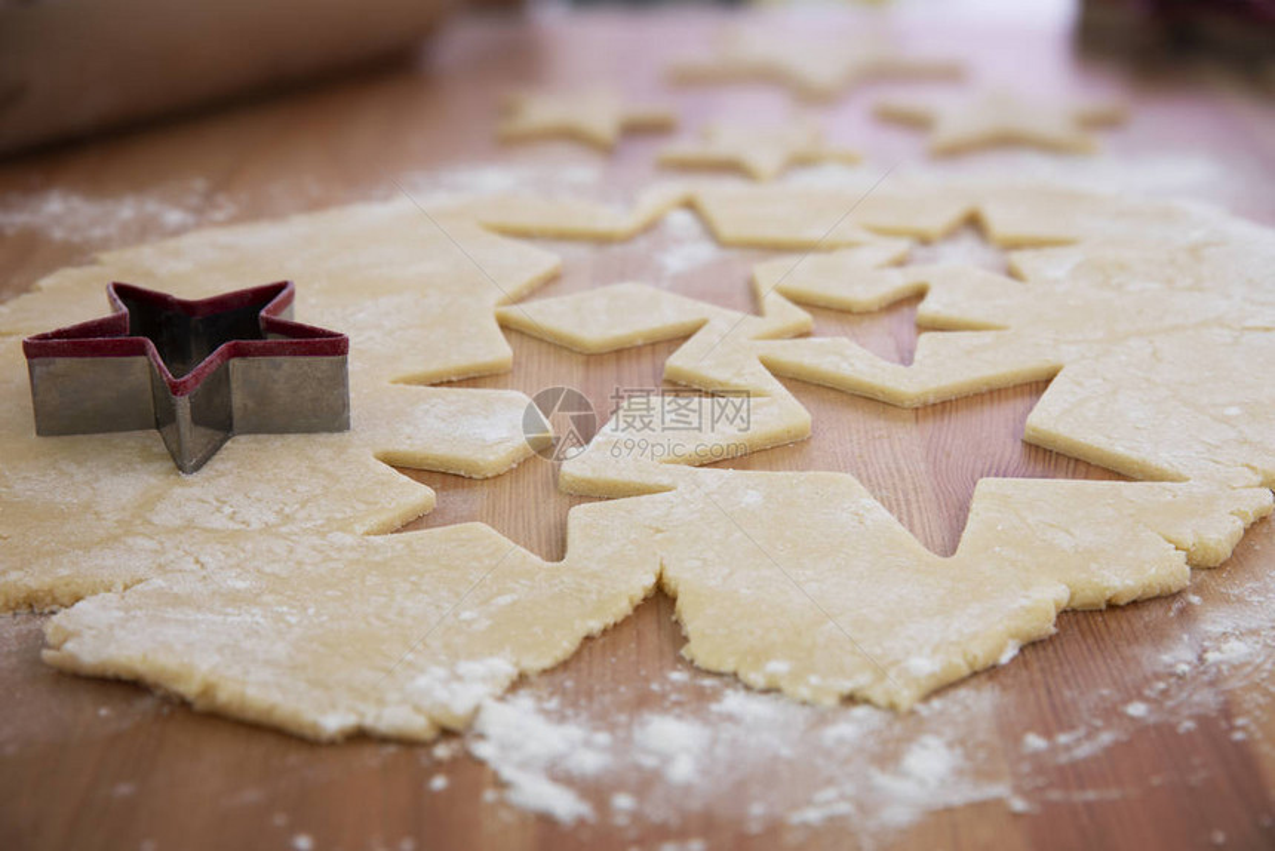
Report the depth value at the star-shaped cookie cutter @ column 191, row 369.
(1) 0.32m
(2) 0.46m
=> (2)
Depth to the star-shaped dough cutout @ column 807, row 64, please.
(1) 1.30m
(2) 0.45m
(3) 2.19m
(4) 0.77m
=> (4)
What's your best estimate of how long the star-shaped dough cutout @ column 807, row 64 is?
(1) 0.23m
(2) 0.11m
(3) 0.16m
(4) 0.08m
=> (2)
